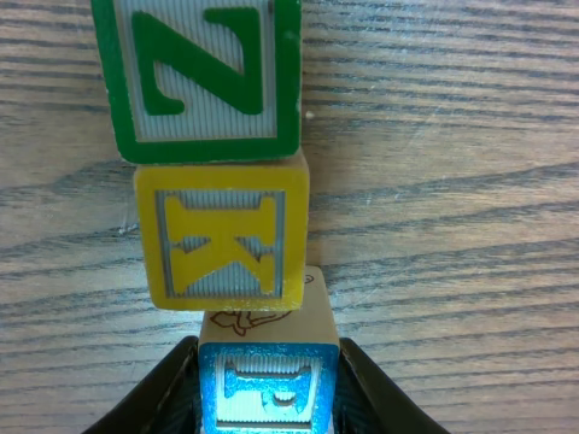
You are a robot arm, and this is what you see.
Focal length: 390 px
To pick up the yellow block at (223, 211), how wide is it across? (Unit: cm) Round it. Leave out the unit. 3
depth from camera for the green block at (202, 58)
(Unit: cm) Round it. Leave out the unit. 6
